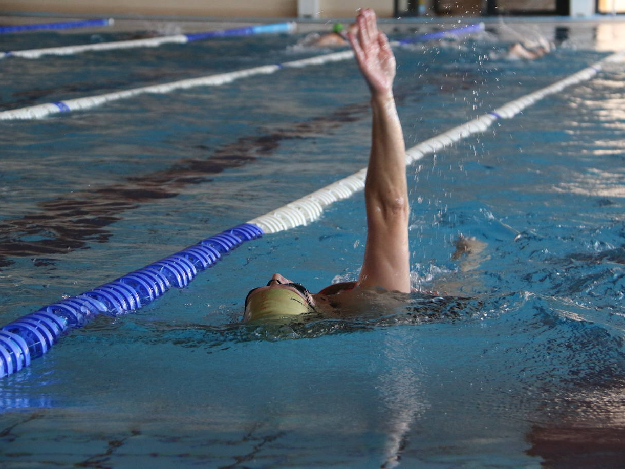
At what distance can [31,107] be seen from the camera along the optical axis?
497 inches

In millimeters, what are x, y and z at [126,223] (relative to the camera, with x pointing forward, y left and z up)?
(7560, 878, 52)

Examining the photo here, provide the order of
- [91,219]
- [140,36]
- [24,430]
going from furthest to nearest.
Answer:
[140,36], [91,219], [24,430]

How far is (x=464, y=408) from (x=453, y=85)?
45.8 feet

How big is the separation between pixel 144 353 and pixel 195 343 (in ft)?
0.60

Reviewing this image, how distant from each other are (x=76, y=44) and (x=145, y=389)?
755 inches

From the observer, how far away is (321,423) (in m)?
3.57

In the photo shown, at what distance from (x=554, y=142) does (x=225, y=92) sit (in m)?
5.14

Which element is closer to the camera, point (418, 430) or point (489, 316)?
point (418, 430)

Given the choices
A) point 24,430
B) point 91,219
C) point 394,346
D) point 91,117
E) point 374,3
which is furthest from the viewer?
point 374,3

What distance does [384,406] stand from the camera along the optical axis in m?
3.77

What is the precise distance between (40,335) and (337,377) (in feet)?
3.26

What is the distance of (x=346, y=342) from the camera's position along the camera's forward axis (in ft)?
15.1

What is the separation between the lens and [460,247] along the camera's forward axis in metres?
7.19

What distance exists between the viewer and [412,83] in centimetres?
1769

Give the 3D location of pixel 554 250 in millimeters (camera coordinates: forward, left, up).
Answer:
(6892, -1043, -69)

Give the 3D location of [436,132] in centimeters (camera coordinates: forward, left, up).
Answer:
(1238, -96, 79)

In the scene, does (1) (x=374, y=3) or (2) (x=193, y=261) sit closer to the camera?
(2) (x=193, y=261)

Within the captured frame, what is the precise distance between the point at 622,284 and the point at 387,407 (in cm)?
222

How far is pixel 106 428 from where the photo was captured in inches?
138

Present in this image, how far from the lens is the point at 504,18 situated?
108 ft

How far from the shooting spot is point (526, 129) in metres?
12.3
